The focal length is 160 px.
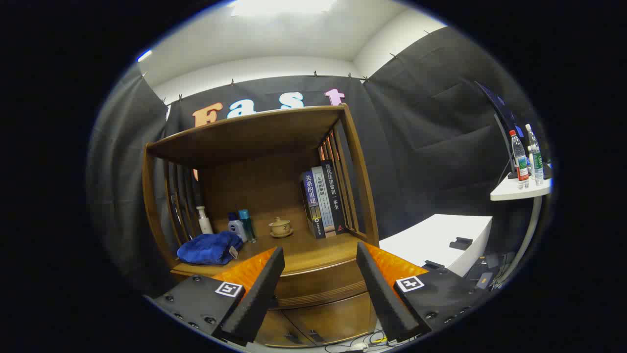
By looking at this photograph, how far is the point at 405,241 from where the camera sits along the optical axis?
585mm

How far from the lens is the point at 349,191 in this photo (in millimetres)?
473

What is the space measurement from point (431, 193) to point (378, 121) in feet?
2.888

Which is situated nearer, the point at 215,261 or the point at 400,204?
the point at 215,261

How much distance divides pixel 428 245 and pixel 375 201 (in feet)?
2.424

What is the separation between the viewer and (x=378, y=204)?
1.201 metres

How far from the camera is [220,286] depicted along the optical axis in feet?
0.195

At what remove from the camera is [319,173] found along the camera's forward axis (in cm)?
53.8

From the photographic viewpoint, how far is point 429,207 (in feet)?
3.421

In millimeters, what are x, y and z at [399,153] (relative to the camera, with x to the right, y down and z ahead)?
(711, -294, 1233)

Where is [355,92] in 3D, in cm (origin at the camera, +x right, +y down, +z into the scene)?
(38.7, -104.4, 134.1)

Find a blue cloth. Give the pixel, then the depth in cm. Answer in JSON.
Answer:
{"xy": [211, 248], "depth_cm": 34.5}

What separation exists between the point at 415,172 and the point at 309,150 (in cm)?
92.8

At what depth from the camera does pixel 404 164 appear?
1204 millimetres

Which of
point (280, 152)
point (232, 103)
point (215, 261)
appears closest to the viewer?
point (215, 261)

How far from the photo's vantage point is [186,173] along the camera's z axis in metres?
0.490

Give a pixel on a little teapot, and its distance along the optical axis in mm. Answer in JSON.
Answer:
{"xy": [280, 226], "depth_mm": 593}

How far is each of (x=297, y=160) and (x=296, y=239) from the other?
0.402m

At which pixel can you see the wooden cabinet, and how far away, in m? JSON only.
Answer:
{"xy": [254, 147], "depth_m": 0.548}

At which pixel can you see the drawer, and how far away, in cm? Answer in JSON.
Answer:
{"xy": [318, 284], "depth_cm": 31.6}

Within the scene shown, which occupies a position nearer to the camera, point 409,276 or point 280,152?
point 409,276
